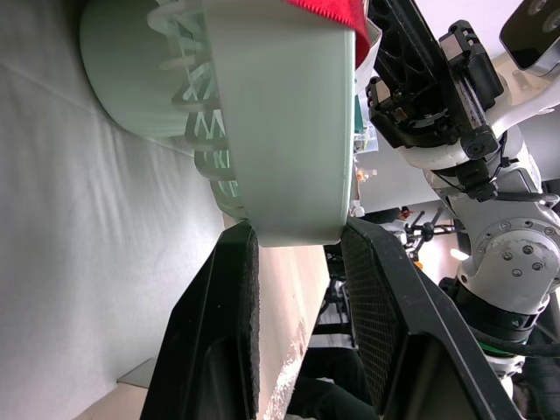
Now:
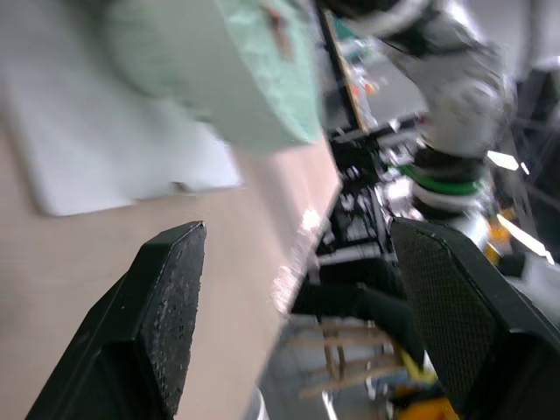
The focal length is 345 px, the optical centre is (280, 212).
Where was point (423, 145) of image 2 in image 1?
[453, 277]
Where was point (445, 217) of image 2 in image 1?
hidden
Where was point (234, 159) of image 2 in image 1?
hidden
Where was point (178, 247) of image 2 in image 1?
on the gripper
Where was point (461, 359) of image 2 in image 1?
on the gripper
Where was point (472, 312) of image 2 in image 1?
on the gripper
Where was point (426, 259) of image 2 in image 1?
on the gripper
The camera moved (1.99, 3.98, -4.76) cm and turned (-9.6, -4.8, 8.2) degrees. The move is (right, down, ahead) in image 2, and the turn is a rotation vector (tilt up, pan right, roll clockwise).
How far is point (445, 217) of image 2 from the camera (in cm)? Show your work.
Match in image 1: hidden, so can't triangulate
Depth ≈ 27.6 cm
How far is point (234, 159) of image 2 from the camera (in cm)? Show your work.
Match in image 1: hidden, so can't triangulate
Depth ≈ 25.4 cm
